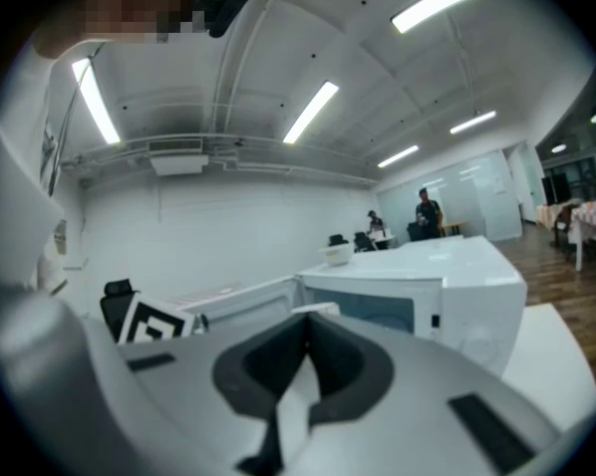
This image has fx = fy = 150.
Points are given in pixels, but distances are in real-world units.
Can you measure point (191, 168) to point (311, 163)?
276 cm.
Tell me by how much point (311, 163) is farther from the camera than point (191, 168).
132 cm.
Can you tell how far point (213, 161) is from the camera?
240 cm.
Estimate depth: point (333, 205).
422 cm.
